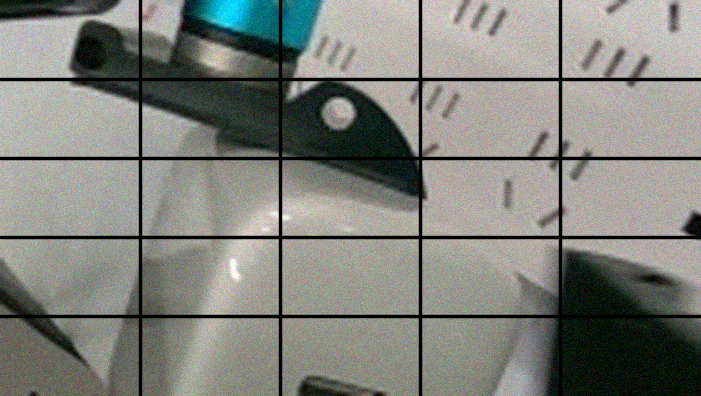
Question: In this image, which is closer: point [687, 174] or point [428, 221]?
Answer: Looks like point [428, 221].

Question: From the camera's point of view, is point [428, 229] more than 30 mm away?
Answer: yes

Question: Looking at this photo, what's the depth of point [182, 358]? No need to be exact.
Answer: The depth is 60 mm.

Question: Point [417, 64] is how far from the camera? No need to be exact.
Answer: Estimated at 260 mm.

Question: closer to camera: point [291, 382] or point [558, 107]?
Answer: Point [291, 382], it seems.

